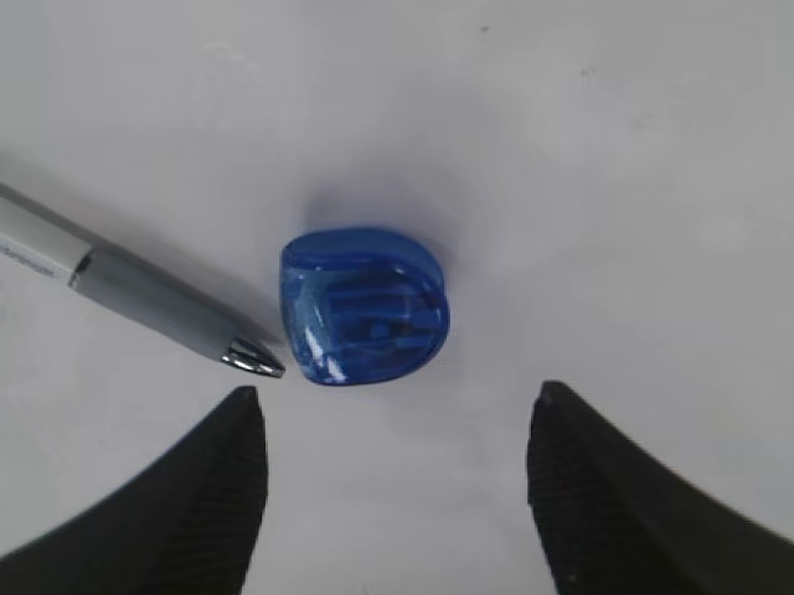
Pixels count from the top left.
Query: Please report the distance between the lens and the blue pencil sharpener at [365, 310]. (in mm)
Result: Approx. 142 mm.
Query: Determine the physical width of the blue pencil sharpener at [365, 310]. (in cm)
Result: Approx. 3.9 cm.
